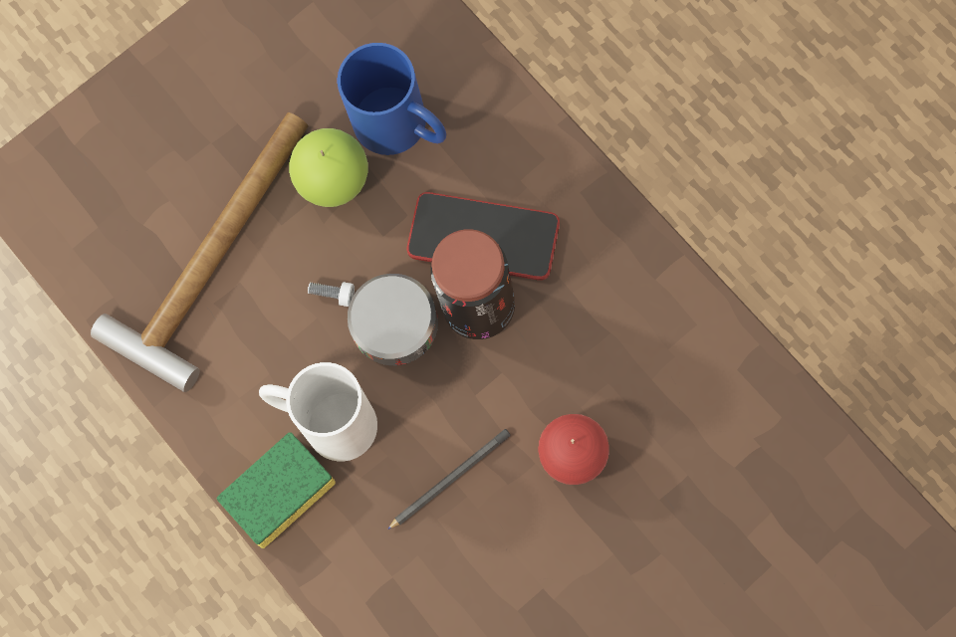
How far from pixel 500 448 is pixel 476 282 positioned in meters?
0.19

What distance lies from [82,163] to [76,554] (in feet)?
2.63

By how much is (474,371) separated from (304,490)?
0.20m

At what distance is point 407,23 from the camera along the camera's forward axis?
6.332 ft

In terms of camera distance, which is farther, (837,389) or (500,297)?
(837,389)

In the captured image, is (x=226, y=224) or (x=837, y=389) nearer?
(x=226, y=224)

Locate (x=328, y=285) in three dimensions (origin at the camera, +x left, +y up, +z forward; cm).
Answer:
(14.7, 3.3, 186.2)

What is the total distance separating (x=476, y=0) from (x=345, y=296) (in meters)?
0.99

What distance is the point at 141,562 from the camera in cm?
253.7

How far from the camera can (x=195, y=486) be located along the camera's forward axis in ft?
8.40

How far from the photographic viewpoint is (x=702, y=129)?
2642 mm

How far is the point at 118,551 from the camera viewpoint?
2.54m

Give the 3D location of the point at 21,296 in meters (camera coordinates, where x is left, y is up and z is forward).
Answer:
(0.637, 0.031, 2.651)

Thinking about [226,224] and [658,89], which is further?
[658,89]

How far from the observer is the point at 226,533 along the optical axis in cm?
253.9

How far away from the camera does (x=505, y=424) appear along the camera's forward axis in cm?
181.1

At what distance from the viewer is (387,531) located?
1.79 meters

